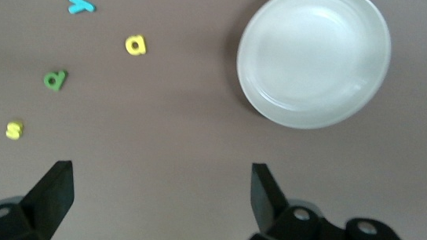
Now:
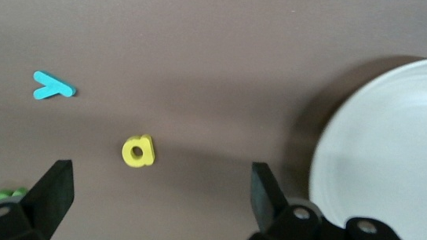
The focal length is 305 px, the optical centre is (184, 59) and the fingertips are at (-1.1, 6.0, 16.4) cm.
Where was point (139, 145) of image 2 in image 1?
[136, 41]
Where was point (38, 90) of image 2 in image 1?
[71, 7]
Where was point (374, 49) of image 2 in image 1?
out of view
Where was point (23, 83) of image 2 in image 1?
[61, 3]
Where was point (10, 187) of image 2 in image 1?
[56, 69]
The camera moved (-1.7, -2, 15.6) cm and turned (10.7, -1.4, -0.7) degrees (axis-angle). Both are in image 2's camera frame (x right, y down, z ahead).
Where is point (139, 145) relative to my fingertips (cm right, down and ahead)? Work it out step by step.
In image 1: (136, 41)
Lens distortion: small
With the camera's turn undone = (136, 41) rotated by (-10.7, 1.4, 0.7) degrees = (143, 98)
Shift in y = 98 - 145 = -47 px
Pixels from centre = 98 - 59 = 39 px
Depth = (focal length * move down - pixels from centre * move ahead) / shift = (305 * (-2) - 39 * 15.6) / (-47) = (-610 - 608.4) / (-47) = -1218.4 / (-47) = 25.9 cm
Right of the camera = (x - centre x) * depth / focal length = (139 - 184) * 25.9 / 305 = -3.8 cm
Down from the camera = (y - centre y) * depth / focal length = (145 - 59) * 25.9 / 305 = 7.3 cm
Offset = (right, down, depth) - fingertips = (-3.8, 7.3, 25.9) - (-1.1, 6.0, 16.4) = (-2.7, 1.3, 9.5) cm
Between the fingers? no
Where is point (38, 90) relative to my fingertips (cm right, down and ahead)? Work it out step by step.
In image 1: (71, 7)
Lens distortion: small
With the camera's turn undone = (71, 7) rotated by (-10.7, 1.4, 0.7) degrees = (81, 63)
Shift in x = 81 - 38 = 43 px
Pixels from centre = 81 - 184 = -103 px
Depth = (focal length * move right - pixels from centre * move ahead) / shift = (305 * (-1.7) - (-103) * 15.6) / 43 = (-518.5 - (-1606.8)) / 43 = 1088.3 / 43 = 25.3 cm
Right of the camera ~ -12.3 cm
Down from the camera ~ 2.6 cm
Offset = (right, down, depth) - fingertips = (-12.3, 2.6, 25.3) - (-1.1, 6.0, 16.4) = (-11.2, -3.4, 8.9) cm
Between the fingers? no
